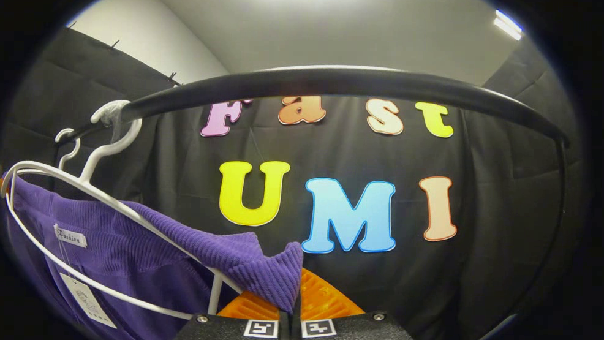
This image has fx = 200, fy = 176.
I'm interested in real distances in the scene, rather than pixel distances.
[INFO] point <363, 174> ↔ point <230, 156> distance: 56.8 cm
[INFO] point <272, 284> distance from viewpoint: 9.1 cm
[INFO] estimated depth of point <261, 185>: 73.8 cm
